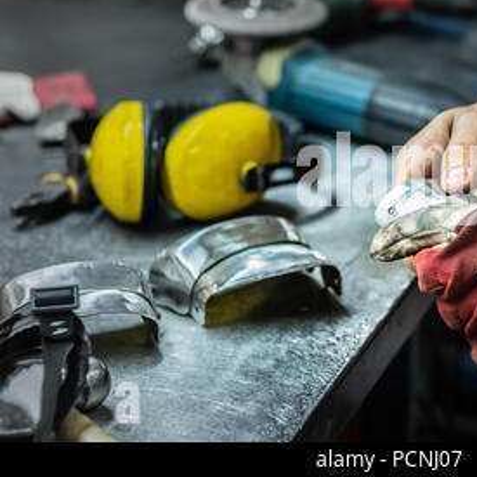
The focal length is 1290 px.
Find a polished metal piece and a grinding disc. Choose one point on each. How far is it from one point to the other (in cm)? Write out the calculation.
Polished metal piece: at (233, 262), depth ≈ 88.9 cm
Grinding disc: at (255, 11), depth ≈ 130.7 cm
Difference across the image ≈ 23.6 cm
Depth difference = 130.7 - 88.9 = 41.8 cm
Distance = √(difference across the image² + depth difference²) = √(23.6² + 41.8²) = 48.0 cm
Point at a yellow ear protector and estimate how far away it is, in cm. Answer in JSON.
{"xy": [184, 158], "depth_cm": 98.1}
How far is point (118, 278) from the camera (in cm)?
87.1
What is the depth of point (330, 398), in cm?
83.0
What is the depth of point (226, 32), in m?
1.28
